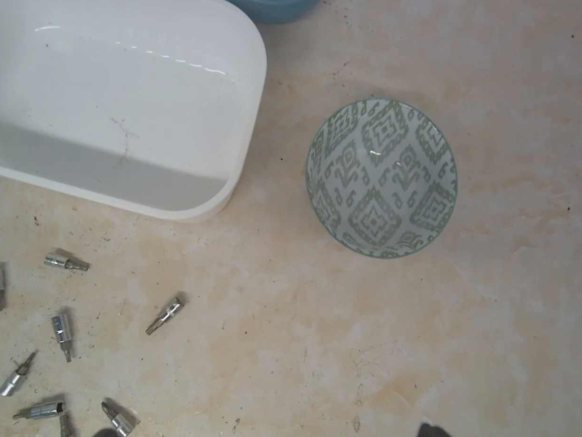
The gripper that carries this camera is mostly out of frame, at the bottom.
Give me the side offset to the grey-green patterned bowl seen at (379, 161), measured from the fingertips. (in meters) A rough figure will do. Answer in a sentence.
Measured sideways from the fingers, the position of the grey-green patterned bowl seen at (379, 161) is 0.10 m right.

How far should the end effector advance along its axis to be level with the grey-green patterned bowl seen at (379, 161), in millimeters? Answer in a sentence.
The approach depth from the fingertips to the grey-green patterned bowl seen at (379, 161) is about 228 mm.

